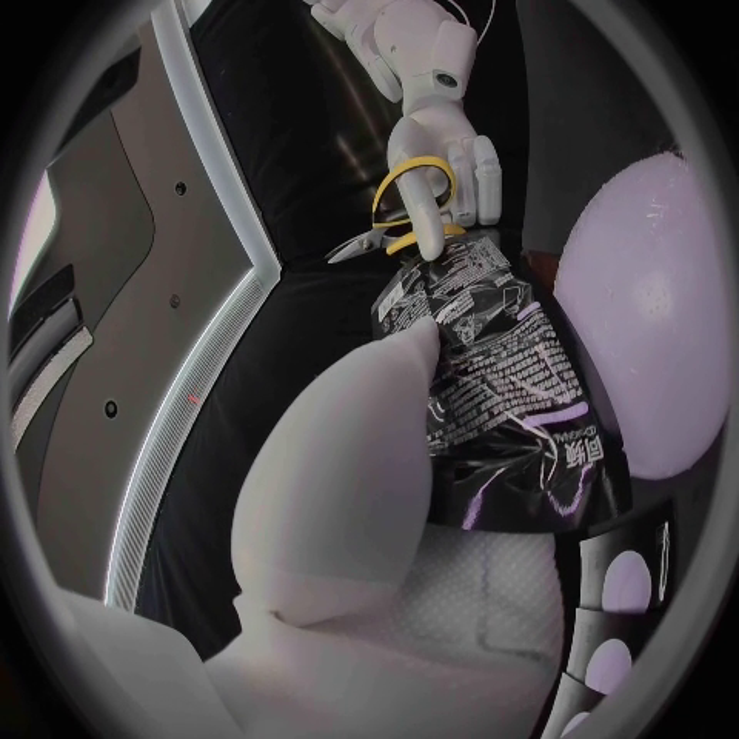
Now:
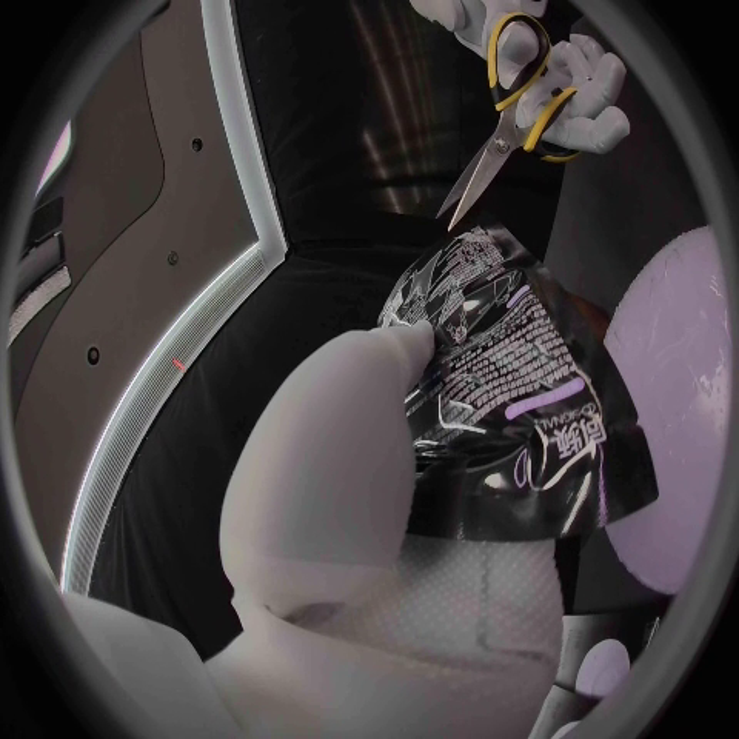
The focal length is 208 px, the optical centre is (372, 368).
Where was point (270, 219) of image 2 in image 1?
[261, 243]
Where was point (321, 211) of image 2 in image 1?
[308, 225]
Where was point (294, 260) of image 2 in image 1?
[289, 278]
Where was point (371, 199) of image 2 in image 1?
[355, 202]
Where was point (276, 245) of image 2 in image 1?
[270, 267]
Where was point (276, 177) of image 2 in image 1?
[261, 202]
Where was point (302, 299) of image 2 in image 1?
[303, 312]
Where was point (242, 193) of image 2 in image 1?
[231, 224]
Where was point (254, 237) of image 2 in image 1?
[249, 264]
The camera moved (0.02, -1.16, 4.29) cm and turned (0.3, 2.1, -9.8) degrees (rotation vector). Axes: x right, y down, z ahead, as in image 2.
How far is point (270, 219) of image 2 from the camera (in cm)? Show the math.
Same point in image 1: (261, 243)
Lens distortion: too large to triangulate
Depth ≈ 128.9 cm
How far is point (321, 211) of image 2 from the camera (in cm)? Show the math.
Same point in image 1: (308, 225)
Lens distortion: too large to triangulate
Depth ≈ 125.8 cm
